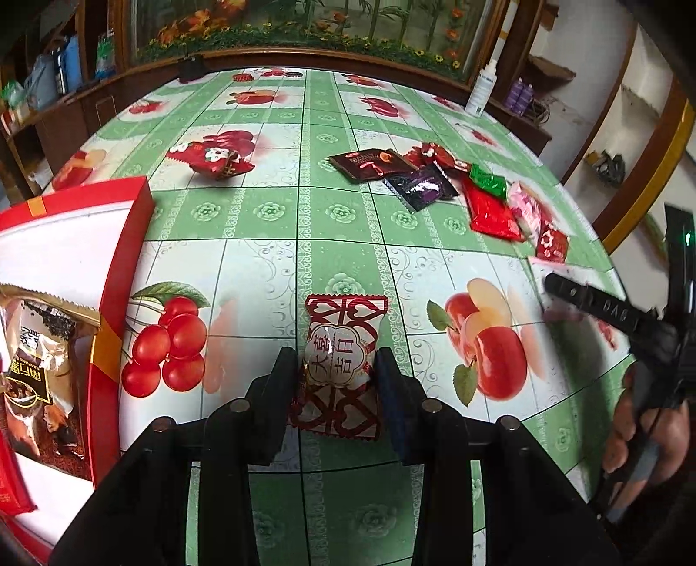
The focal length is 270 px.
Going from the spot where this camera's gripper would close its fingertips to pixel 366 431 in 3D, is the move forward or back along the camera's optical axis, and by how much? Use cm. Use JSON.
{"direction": "back", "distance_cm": 2.6}

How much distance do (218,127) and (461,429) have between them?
13.53 inches

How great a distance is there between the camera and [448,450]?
0.177 feet

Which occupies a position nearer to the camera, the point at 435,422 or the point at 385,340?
the point at 435,422

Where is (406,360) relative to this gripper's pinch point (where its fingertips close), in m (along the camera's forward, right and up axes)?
(0.008, 0.039, -0.006)

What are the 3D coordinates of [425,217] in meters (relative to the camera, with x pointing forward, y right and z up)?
(0.211, 0.076, 0.057)

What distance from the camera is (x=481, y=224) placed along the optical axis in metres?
0.213

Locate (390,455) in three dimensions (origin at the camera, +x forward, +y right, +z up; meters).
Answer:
(0.109, 0.027, -0.081)

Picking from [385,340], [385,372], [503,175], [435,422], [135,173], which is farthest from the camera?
[503,175]

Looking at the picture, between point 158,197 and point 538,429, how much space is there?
0.333 m

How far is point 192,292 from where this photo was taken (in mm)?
139

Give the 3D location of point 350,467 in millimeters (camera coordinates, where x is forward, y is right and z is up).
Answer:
(103, 7, -84)

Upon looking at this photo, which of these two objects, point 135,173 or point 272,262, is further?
point 135,173

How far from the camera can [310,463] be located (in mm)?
102

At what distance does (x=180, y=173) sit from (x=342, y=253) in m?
0.166

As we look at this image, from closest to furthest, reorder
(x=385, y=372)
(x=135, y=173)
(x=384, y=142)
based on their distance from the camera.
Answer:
(x=385, y=372) → (x=135, y=173) → (x=384, y=142)

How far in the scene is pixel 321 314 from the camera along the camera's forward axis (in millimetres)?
121

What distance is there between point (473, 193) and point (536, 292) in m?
0.114

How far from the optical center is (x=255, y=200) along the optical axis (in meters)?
0.190

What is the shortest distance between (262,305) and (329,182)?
127 mm

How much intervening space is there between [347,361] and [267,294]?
0.065 m

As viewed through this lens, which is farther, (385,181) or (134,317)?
(385,181)

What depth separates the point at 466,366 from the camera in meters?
0.141

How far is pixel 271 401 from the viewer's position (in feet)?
0.253

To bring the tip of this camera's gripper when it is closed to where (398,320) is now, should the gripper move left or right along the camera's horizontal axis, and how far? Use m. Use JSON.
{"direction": "right", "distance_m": 0.037}

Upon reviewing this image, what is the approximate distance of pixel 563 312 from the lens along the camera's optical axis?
184mm

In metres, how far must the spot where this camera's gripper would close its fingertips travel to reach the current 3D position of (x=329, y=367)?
0.025
